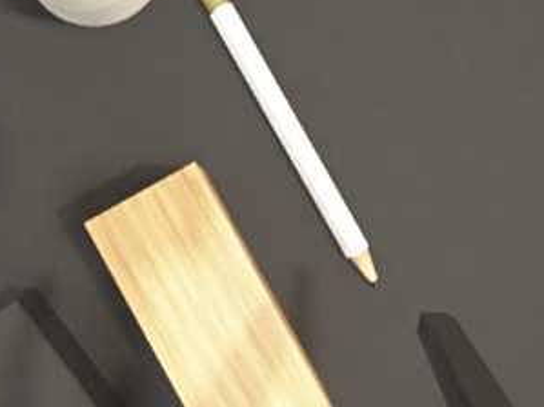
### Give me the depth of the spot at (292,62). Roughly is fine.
22 cm

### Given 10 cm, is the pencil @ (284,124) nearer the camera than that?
nope

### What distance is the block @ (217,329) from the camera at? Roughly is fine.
16 cm

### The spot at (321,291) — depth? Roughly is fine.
22 cm

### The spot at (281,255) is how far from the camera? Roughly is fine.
22 cm

